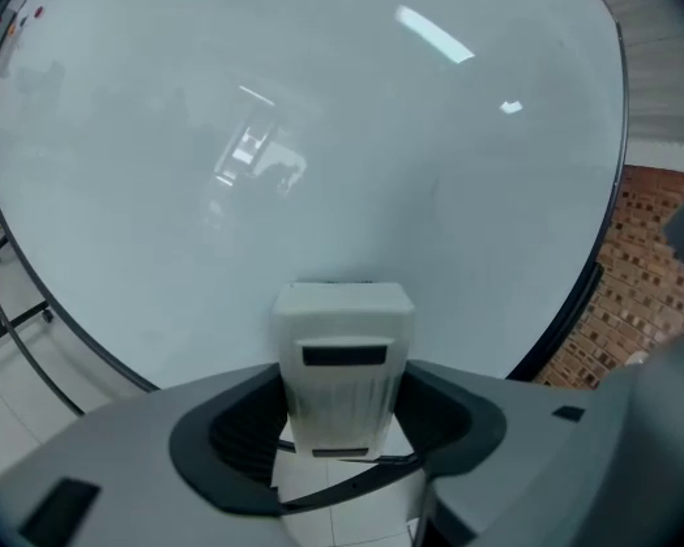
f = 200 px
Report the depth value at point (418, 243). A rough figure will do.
About 10 cm from the camera.
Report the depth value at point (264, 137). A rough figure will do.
About 8 cm from the camera.
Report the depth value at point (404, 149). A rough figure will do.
About 9 cm from the camera.
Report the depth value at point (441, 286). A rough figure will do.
About 11 cm from the camera.
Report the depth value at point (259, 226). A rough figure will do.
About 10 cm from the camera.
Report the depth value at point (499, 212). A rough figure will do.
About 10 cm from the camera.
